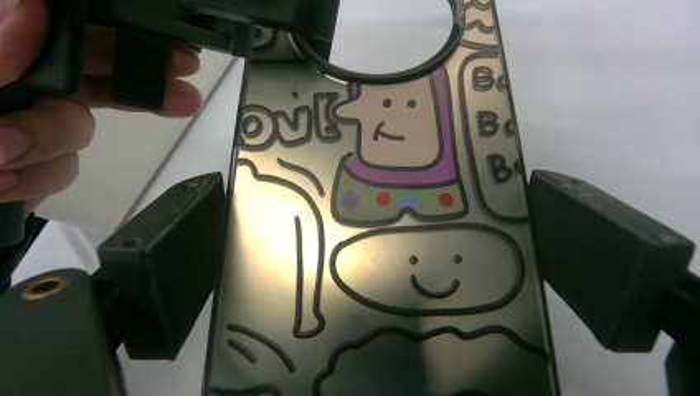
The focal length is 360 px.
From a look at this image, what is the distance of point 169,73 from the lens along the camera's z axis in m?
0.136

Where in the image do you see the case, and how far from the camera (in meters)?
[388,273], 0.083 meters

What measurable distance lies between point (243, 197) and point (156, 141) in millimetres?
257

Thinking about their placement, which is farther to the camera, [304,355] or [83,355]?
[304,355]

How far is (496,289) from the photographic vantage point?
8.1 centimetres

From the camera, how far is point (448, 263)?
0.083 m

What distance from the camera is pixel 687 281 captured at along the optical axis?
6.4 centimetres

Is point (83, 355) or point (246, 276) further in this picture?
point (246, 276)

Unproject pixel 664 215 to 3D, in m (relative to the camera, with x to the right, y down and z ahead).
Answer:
(0.117, 0.007, 0.132)

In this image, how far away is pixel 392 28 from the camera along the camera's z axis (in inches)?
9.92

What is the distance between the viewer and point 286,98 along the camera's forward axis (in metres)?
0.100

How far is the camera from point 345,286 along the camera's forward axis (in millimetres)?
83

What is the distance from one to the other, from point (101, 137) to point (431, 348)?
0.295 metres

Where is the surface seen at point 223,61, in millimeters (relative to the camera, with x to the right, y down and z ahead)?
(-115, -124, 328)

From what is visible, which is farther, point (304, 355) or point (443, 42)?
point (443, 42)

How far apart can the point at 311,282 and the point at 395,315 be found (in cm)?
2.1

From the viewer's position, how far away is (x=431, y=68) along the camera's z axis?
99 millimetres
